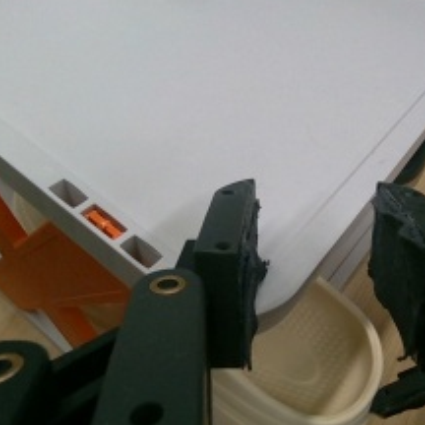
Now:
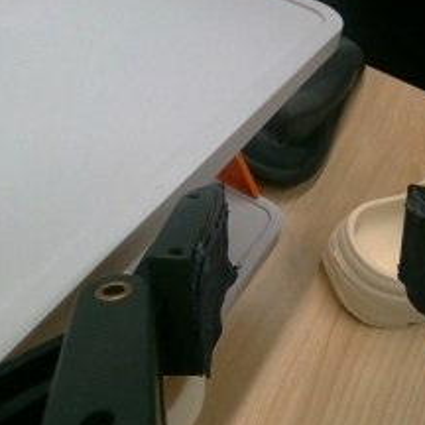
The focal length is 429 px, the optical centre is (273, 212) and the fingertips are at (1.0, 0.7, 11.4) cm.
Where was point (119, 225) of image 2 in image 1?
[356, 191]
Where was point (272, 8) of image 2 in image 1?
out of view
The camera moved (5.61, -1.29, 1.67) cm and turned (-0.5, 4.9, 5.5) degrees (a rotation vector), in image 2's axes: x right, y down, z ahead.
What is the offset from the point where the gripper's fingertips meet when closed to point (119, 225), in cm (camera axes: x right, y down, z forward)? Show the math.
Same point in image 1: (356, 191)
Lens distortion: small
With the camera's turn undone = (356, 191) rotated by (0.5, -4.9, -5.5) degrees = (316, 182)
Disparity in x = 316 − 119 = 197 px
Pixels from centre = 316 − 273 = 43 px
Depth = (focal length × move right − pixels from centre × move ahead) ÷ disparity = (429 × 5.61 − 43 × 1.67) ÷ 197 = (2406.69 − 71.81) ÷ 197 = 2334.88 ÷ 197 = 11.9 cm
Right of the camera = (x − centre x) × depth ÷ focal length = (119 − 273) × 11.9 ÷ 429 = -4.3 cm
Down from the camera = (y − centre y) × depth ÷ focal length = (225 − 212) × 11.9 ÷ 429 = 0.4 cm
From the fingertips = (right, down, depth) − fingertips = (-4.3, 0.4, 11.9) − (1.0, 0.7, 11.4) = (-5.3, -0.3, 0.5) cm
Between the fingers? no
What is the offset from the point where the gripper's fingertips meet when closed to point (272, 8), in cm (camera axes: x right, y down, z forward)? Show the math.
Same point in image 1: out of view, so can't triangulate
Depth ≈ 22.2 cm
Right of the camera = (x − centre x) × depth ÷ focal length = (272 − 273) × 22.2 ÷ 429 = -0.1 cm
Down from the camera = (y − centre y) × depth ÷ focal length = (8 − 212) × 22.2 ÷ 429 = -10.6 cm
From the fingertips = (right, down, depth) − fingertips = (-0.1, -10.6, 22.2) − (1.0, 0.7, 11.4) = (-1.1, -11.3, 10.8) cm
Between the fingers? no
